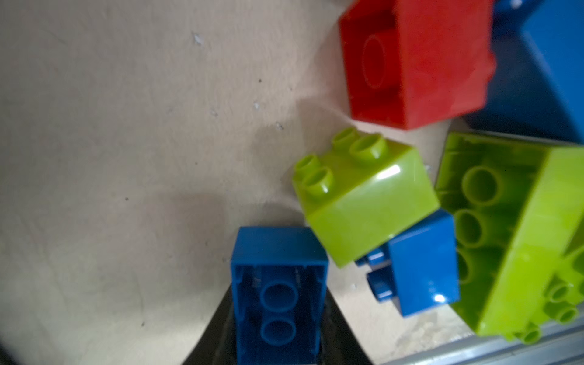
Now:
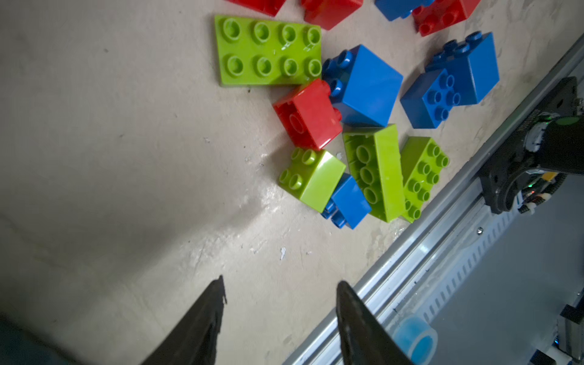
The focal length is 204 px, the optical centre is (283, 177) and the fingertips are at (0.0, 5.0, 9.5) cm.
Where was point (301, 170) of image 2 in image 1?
[339, 166]
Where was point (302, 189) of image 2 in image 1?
[327, 201]
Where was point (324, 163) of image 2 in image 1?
[398, 173]
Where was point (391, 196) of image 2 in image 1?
[511, 292]
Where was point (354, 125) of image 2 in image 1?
[483, 125]
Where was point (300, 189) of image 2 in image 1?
[323, 199]
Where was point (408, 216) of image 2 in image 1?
[515, 335]
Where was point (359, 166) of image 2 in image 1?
[457, 204]
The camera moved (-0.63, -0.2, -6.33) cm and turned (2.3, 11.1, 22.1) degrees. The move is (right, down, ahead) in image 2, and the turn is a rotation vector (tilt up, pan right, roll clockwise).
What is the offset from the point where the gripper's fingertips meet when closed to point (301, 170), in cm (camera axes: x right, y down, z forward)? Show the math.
Same point in image 1: (339, 166)
Lens distortion: small
Without the rotation = (339, 166) rotated by (-2.3, -11.1, -22.1) degrees = (293, 162)
Disparity in x = 293 − 301 = -8 px, too small to triangulate
Depth ≈ 12.5 cm
Right of the camera = (x − centre x) × depth ÷ focal length = (301 − 283) × 12.5 ÷ 204 = 1.1 cm
Down from the camera = (y − centre y) × depth ÷ focal length = (170 − 177) × 12.5 ÷ 204 = -0.4 cm
Offset = (right, down, depth) − fingertips = (1.1, -0.4, 12.5) − (0.0, 5.0, 9.5) = (1.1, -5.4, 3.0) cm
If I closed now, would that point be between the fingertips? no
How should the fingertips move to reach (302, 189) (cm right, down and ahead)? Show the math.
Same point in image 1: (327, 201)
Lens distortion: small
Without the rotation = (327, 201) rotated by (-2.3, -11.1, -22.1) degrees = (295, 198)
Disparity in y = 198 − 189 = 9 px, too small to triangulate
Depth ≈ 11.7 cm
Right of the camera = (x − centre x) × depth ÷ focal length = (302 − 283) × 11.7 ÷ 204 = 1.1 cm
Down from the camera = (y − centre y) × depth ÷ focal length = (189 − 177) × 11.7 ÷ 204 = 0.7 cm
Offset = (right, down, depth) − fingertips = (1.1, 0.7, 11.7) − (0.0, 5.0, 9.5) = (1.1, -4.3, 2.2) cm
If I closed now, would that point be between the fingertips? no
